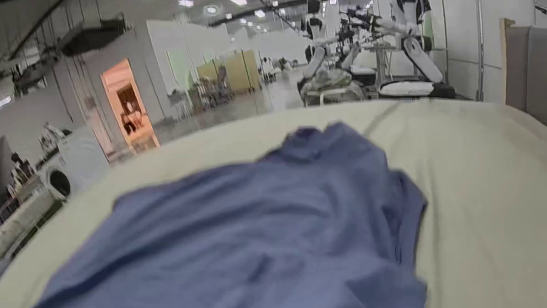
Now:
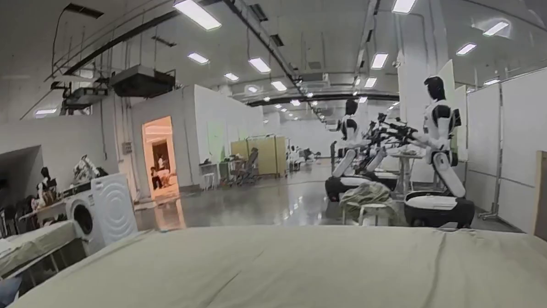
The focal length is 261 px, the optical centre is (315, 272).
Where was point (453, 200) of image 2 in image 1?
[430, 85]
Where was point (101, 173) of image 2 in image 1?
[66, 133]
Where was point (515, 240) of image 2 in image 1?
[481, 106]
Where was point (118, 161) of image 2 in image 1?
[85, 119]
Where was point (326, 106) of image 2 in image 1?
[295, 12]
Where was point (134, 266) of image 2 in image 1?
[96, 195]
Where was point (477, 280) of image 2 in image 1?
[418, 131]
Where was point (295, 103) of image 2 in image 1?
[259, 14]
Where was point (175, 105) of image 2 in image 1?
[131, 47]
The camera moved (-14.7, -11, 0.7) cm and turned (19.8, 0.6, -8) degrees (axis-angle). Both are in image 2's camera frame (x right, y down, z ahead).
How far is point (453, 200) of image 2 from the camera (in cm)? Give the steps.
Match in image 1: (430, 85)
Lens distortion: too large to triangulate
Depth by eye ≈ 222.6 cm
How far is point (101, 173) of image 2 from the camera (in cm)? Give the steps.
Match in image 1: (66, 133)
Lens distortion: too large to triangulate
Depth by eye ≈ 212.0 cm
